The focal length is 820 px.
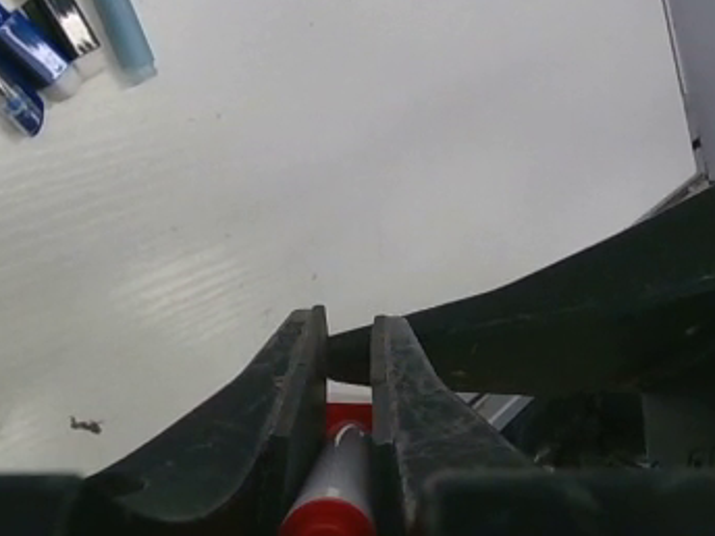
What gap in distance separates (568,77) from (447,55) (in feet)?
0.401

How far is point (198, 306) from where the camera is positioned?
31.0 centimetres

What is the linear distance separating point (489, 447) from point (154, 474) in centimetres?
3.3

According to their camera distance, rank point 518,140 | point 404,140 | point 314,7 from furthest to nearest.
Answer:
point 518,140 → point 404,140 → point 314,7

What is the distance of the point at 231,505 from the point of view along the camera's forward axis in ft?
0.213

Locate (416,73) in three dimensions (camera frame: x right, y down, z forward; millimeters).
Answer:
(30, -97, 401)

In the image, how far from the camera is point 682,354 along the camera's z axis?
162mm

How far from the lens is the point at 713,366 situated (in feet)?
0.535

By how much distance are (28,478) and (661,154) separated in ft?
2.034

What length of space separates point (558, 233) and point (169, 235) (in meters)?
0.270

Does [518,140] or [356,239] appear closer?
[356,239]

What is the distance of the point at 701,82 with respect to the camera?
67.2cm

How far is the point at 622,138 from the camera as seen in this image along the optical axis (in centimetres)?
55.5

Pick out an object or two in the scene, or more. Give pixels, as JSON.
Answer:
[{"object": "red pen", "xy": [329, 530]}]

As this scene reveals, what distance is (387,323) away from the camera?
0.135 m

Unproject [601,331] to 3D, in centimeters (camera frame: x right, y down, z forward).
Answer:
(4.4, 1.1, 14.7)

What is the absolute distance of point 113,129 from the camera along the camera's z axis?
286 mm

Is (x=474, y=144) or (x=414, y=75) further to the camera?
(x=474, y=144)
